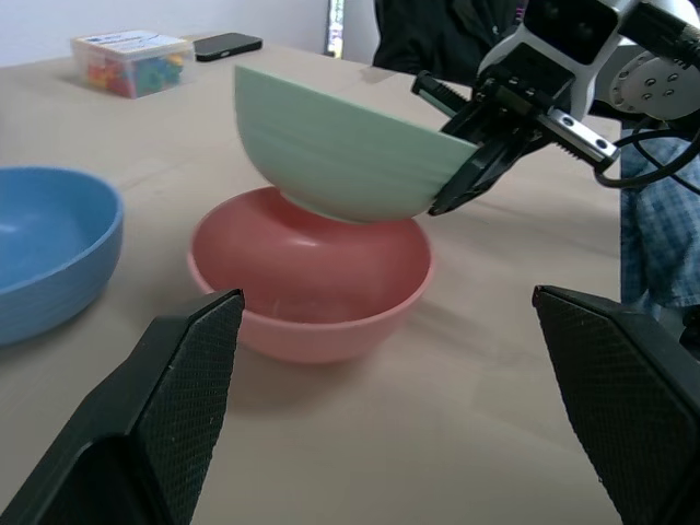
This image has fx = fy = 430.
For this image, determine the depth of the pink bowl near (312,275).
A) 42 millimeters B) 80 millimeters C) 285 millimeters D) 151 millimeters
Answer: C
the camera and the green bowl near (329,148) less than 89 millimeters apart?
A) No B) Yes
Answer: A
How far does pixel (187,342) lie from the point of view of this shot?
A) 141 millimeters B) 71 millimeters C) 100 millimeters D) 50 millimeters
Answer: B
